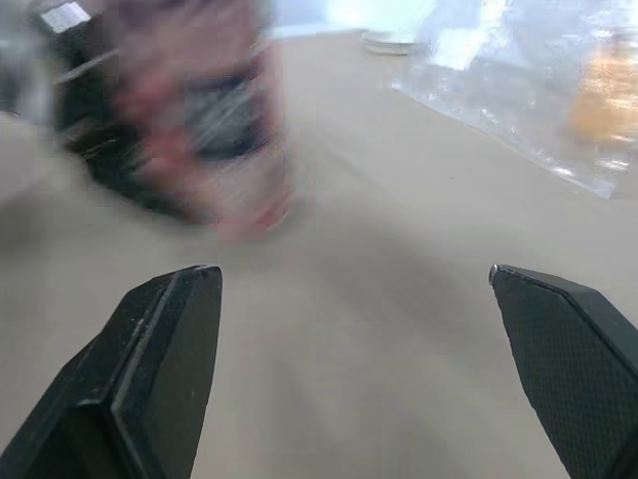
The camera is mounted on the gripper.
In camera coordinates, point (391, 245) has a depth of 24 cm.
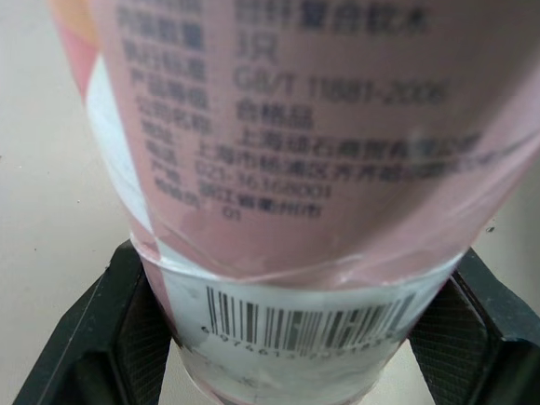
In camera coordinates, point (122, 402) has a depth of 6 cm.
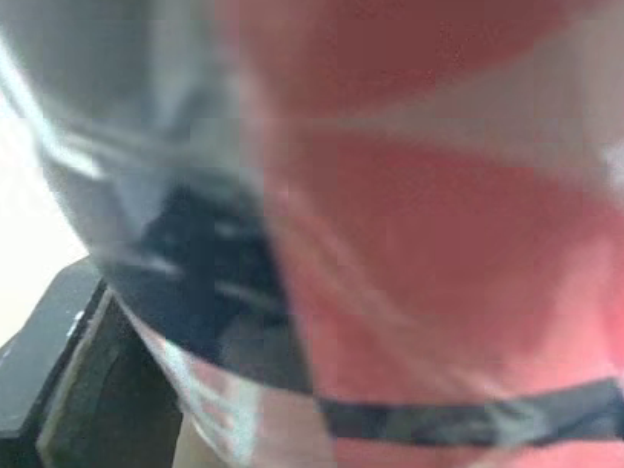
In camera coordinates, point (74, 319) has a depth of 7 cm.
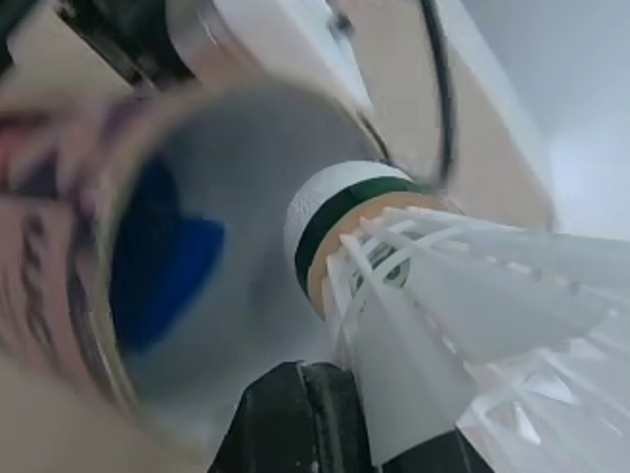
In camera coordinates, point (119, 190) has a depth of 12 cm.
